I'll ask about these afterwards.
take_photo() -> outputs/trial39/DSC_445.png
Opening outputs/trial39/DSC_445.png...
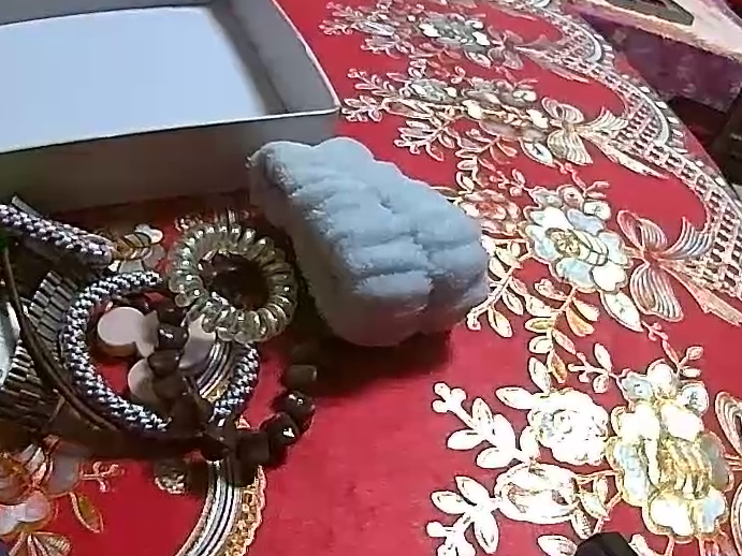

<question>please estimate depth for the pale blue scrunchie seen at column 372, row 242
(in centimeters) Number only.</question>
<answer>18.4</answer>
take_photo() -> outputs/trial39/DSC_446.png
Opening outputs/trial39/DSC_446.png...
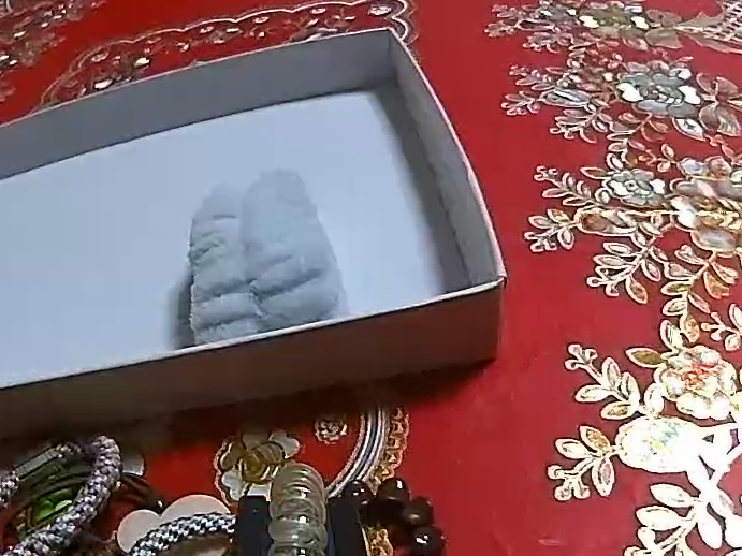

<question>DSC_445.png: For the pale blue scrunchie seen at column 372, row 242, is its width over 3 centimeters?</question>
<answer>yes</answer>
